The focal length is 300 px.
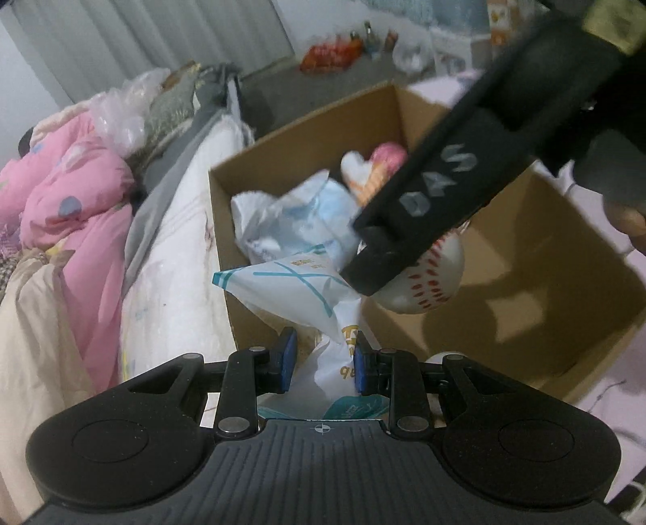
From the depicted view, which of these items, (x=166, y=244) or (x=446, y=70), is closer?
(x=166, y=244)

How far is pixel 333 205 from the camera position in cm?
27.8

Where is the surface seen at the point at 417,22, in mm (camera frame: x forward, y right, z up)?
(1259, 527, 1402)

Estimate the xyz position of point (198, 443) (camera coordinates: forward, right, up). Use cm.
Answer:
(5.1, -2.6, -3.7)

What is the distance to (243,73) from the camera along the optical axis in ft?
7.332

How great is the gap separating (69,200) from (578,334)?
677 mm

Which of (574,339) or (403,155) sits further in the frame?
(403,155)

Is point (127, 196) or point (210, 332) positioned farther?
point (127, 196)

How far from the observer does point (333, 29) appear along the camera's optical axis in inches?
74.80

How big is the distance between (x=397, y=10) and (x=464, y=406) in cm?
210.5

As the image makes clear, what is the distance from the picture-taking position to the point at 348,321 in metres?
0.129

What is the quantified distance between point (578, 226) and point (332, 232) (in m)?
0.197

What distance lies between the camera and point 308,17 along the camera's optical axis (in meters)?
1.836

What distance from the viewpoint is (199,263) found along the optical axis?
10.84 inches

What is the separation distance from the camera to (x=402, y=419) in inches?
2.47

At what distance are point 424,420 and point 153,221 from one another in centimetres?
38.9

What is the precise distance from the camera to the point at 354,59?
169.1 cm
